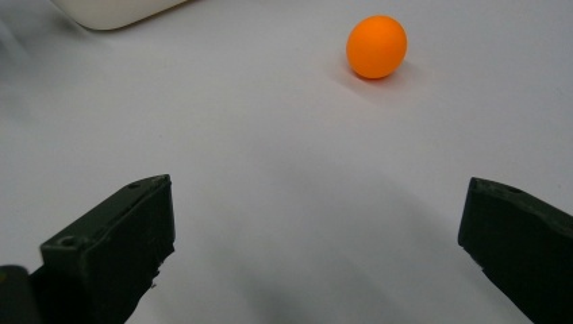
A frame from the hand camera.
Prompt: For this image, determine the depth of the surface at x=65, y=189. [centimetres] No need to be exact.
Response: 16 cm

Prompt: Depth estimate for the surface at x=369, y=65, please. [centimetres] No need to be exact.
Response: 19 cm

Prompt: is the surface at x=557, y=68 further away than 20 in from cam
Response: no

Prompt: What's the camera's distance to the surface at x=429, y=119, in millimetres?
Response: 185 mm

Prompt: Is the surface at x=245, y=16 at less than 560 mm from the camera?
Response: yes

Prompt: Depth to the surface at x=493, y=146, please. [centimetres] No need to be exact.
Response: 17 cm

